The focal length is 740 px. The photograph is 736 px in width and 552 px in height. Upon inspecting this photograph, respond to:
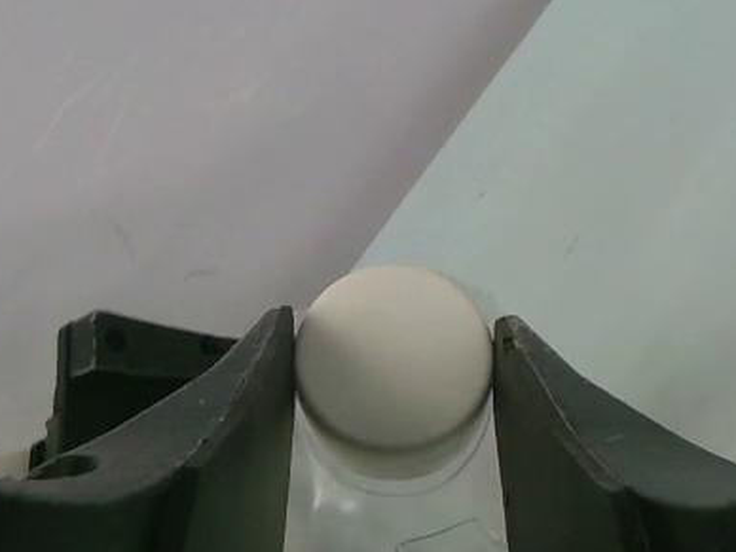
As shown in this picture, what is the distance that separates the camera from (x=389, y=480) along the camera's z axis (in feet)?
0.468

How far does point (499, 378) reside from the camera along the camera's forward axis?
0.139 meters

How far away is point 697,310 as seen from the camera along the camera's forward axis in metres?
0.537

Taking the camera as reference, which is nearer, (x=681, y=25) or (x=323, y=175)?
(x=681, y=25)

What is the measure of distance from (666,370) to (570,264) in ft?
0.460

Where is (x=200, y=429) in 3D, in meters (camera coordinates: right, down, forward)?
(-0.020, 0.018, 0.090)

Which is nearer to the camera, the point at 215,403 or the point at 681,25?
the point at 215,403

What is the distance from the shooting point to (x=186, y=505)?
0.242 feet

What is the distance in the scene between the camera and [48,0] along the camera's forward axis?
655 millimetres

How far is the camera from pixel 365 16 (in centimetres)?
80.8

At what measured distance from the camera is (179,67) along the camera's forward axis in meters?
0.731

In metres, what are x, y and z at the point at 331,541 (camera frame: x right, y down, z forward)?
(-0.009, 0.068, 0.193)

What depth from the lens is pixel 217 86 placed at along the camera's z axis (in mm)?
756

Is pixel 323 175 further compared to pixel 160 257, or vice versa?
pixel 323 175

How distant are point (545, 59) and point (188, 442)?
0.790 meters

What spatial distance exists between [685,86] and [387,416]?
0.618 metres

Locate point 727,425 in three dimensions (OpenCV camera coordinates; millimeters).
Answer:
(238, 99, 482)

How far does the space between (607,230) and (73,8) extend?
514 millimetres

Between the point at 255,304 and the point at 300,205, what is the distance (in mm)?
126

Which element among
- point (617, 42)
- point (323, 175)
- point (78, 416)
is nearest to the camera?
point (78, 416)

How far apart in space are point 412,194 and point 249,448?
75.2cm

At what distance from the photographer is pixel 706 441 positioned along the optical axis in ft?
1.596

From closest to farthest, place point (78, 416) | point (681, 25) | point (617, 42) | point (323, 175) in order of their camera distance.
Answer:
1. point (78, 416)
2. point (681, 25)
3. point (617, 42)
4. point (323, 175)
